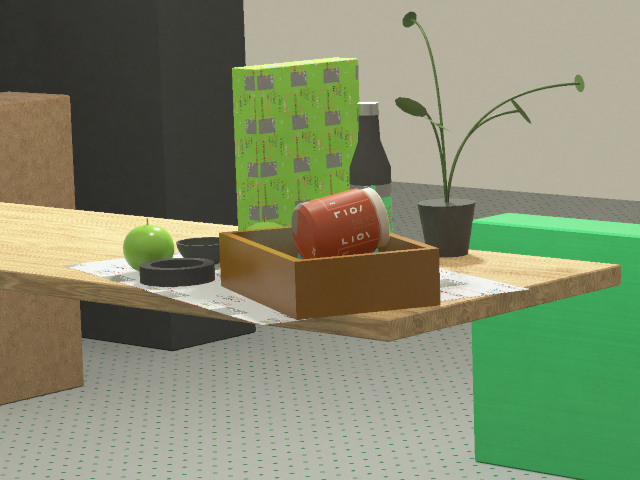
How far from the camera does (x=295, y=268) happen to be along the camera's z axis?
3.236 meters

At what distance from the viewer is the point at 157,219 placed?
4206mm

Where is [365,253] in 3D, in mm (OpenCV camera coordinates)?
(60, 18, 3383)

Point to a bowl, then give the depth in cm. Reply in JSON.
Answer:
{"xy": [200, 248], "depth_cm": 368.0}

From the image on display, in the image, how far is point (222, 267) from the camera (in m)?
3.510

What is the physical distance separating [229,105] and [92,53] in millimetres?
365

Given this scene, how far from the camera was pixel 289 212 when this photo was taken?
3.742 m

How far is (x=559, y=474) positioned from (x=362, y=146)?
4.752 feet

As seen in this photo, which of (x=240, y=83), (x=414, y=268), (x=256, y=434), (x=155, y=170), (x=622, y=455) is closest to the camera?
(x=414, y=268)

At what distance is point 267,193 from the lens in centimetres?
371.1

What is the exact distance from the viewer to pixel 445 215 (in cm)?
368.9

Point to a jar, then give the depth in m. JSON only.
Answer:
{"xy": [341, 224], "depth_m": 3.341}

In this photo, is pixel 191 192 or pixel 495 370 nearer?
pixel 495 370

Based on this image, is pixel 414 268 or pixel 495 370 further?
pixel 495 370

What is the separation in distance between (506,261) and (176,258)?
1.549 feet

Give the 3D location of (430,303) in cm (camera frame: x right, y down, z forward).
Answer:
(14.3, 8.2, 331.0)

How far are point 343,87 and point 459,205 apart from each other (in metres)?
0.263

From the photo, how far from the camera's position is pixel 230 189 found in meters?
6.408

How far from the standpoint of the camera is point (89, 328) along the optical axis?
6.498 metres
